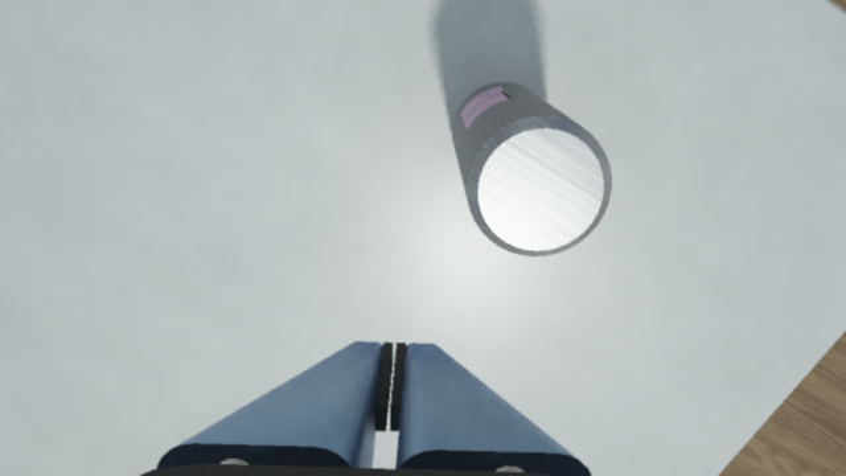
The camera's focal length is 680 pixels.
In this image, the can sits on the gripper's right.
Depth-wise, along the approach, the can lies in front of the fingers by 10cm.
Ignoring sideways offset, the spot at (674, 344) is ahead of the fingertips along the gripper's pointing direction by 24cm.
The gap from the gripper tips to the spot at (60, 193) is around 31cm.
The horizontal offset in the image from the tool tip to the spot at (674, 344) is 16cm right.
Counting only the direction the gripper points, the spot at (378, 165) is ahead of the jaw tips by 24cm.
